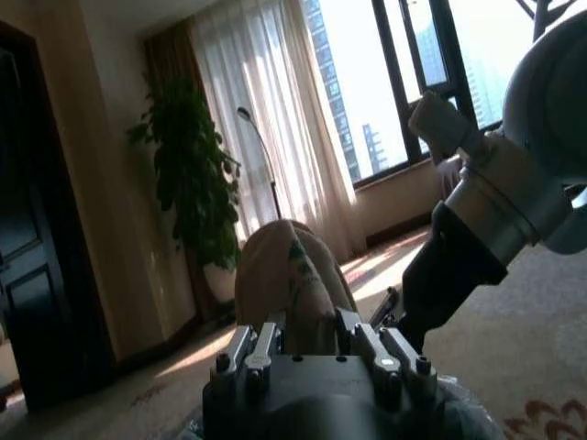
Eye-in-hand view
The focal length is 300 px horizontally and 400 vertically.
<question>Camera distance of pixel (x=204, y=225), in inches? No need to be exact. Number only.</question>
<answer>94</answer>
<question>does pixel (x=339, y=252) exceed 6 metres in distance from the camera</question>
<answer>no</answer>
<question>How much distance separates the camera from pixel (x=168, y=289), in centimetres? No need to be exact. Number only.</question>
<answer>249</answer>
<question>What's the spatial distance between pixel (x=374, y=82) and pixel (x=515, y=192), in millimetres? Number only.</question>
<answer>3249</answer>
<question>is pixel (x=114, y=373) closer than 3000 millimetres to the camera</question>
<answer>yes</answer>
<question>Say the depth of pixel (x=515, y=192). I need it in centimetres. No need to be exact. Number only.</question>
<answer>25</answer>
